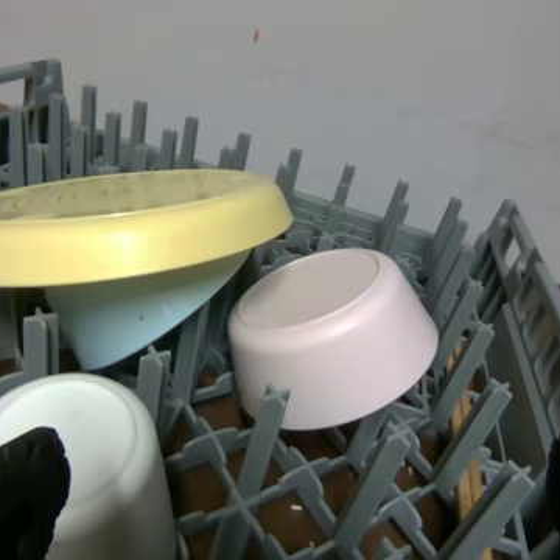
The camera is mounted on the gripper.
<question>How broad is the white bowl seen at column 333, row 333?</question>
<answer>104 mm</answer>
<question>which is nearer, the yellow plate seen at column 129, row 224 or the white bowl seen at column 333, row 333</question>
<answer>The yellow plate</answer>
<question>Straight-line distance, the yellow plate seen at column 129, row 224 to the white bowl seen at column 333, row 333?</question>
<answer>102 mm</answer>
